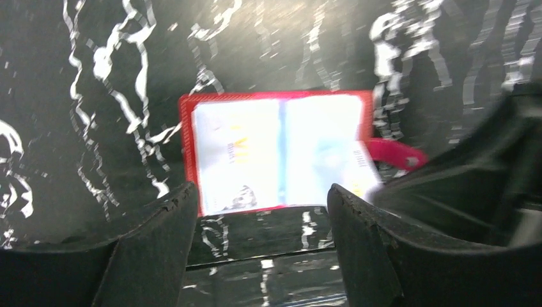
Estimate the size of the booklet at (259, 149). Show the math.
True size ≈ 16.1 cm
Edge pixels: (184, 156), (367, 140)
Apparent size = √((367 − 184)² + (156 − 140)²) = 184 px
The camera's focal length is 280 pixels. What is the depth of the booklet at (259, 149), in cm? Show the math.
Depth = focal length × true size / apparent size = 280 × 16.1 / 184 = 24.5 cm
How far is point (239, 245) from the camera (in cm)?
26.5
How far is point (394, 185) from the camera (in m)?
0.209
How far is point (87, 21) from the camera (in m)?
0.187
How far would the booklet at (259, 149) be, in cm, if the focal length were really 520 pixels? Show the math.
Depth = focal length × true size / apparent size = 520 × 16.1 / 184 = 45.5 cm
